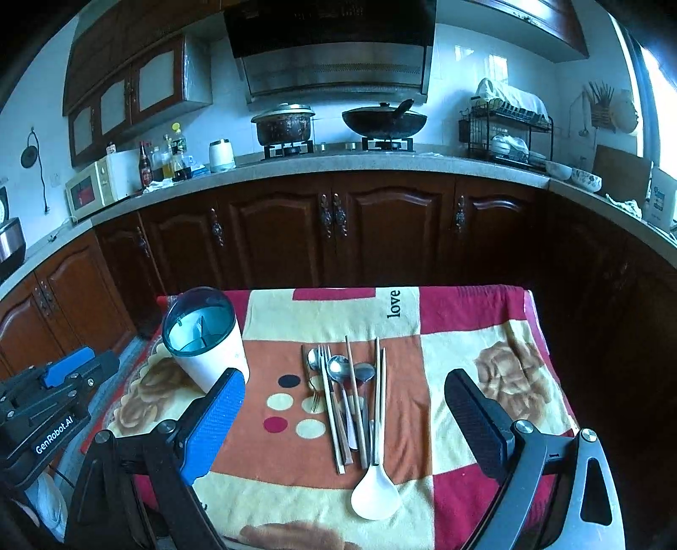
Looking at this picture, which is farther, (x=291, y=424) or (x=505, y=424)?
(x=291, y=424)

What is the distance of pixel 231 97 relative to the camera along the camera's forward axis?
977mm

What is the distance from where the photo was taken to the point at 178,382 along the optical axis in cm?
39.2

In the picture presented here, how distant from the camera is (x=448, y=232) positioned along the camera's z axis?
815 mm

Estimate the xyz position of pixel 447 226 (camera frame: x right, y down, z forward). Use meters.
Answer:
(0.361, -0.248, 0.805)

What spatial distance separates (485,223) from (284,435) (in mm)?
874

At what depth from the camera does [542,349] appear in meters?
0.386

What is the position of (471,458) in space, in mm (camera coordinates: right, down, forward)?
(168, 202, 259)

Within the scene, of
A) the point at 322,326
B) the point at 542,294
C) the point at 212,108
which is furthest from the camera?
the point at 212,108

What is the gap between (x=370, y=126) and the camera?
0.799m

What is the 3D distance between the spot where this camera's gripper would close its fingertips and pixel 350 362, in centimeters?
28.5

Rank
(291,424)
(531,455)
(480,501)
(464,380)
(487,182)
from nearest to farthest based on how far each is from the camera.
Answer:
(531,455) < (464,380) < (480,501) < (291,424) < (487,182)

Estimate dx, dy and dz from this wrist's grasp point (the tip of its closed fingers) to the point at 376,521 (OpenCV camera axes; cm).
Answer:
(3.9, 21.0, 8.2)

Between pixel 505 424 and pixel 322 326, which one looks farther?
pixel 322 326

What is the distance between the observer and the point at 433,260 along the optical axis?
880 mm

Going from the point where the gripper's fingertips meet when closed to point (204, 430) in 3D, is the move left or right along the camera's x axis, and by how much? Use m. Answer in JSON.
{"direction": "left", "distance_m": 0.049}

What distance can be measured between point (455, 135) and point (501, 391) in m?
1.285

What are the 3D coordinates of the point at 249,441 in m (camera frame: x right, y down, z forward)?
(-0.127, 0.195, 0.307)

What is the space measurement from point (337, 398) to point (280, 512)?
188 millimetres

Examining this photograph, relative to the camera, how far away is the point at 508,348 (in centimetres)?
40.7

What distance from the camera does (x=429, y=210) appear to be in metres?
0.780

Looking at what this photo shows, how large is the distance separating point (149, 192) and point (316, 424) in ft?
3.301

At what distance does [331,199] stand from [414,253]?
337mm

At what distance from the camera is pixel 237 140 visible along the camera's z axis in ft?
3.670

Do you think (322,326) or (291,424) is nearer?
(291,424)

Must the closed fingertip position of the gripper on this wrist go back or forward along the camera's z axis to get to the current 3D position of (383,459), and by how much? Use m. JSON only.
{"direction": "forward", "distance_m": 0.151}

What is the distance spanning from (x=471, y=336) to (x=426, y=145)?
3.614ft
